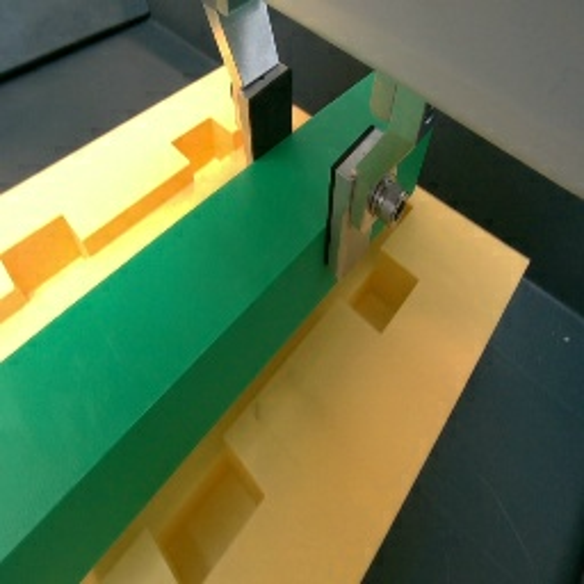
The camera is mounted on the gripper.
Weighing the spot at pixel x=439, y=327 against the spot at pixel x=382, y=537 for camera distance, the nearer is the spot at pixel x=382, y=537.
Weighing the spot at pixel x=518, y=537 against the spot at pixel x=153, y=457 for camera distance, the nearer is the spot at pixel x=153, y=457.
The Euclidean distance from the spot at pixel x=450, y=309 to the spot at pixel x=439, y=327 measures 1.1cm.
When the spot at pixel x=297, y=544 and the spot at pixel x=525, y=560 are compared by camera distance, the farther is the spot at pixel x=525, y=560.
The spot at pixel x=450, y=309 sits 16.1cm from the camera.
